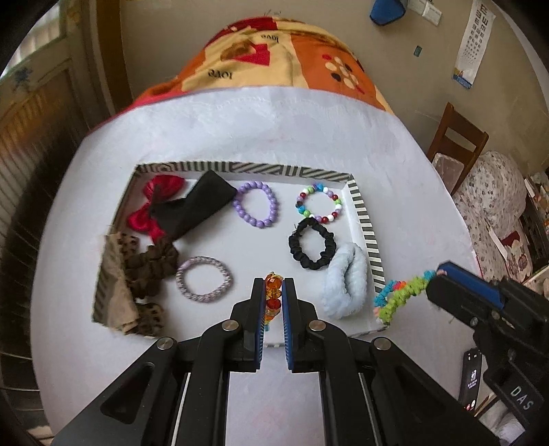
Q: The surface at (189, 154) to the surface at (295, 306), how far in centimeters?
A: 30.7 centimeters
Q: For this image, determine the depth of the surface at (295, 306). In centimeters, please.
A: 9.3 centimeters
Q: Can you tell me whether the surface at (374, 176) or the surface at (325, 190) is closer to the camera?
A: the surface at (325, 190)
Q: Find the distance between the surface at (189, 154) and the camera. In centimeters, please.
A: 31.0 centimeters
Q: Assess if the surface at (362, 343) is at a larger distance from the camera than the surface at (113, 135).
A: no
